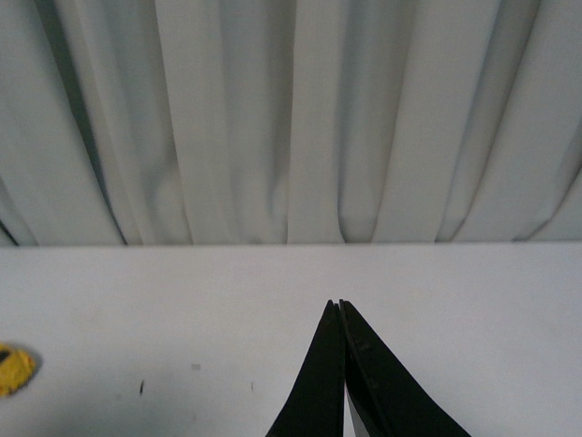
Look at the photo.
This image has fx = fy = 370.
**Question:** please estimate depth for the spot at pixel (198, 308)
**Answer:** 47.2 cm

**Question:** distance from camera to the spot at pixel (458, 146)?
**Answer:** 46.0 cm

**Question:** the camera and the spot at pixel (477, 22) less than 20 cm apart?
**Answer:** no

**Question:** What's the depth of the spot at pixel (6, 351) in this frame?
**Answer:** 37.5 cm

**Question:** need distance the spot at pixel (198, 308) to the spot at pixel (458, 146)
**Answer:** 38.3 cm

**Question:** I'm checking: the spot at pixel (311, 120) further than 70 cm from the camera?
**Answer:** no

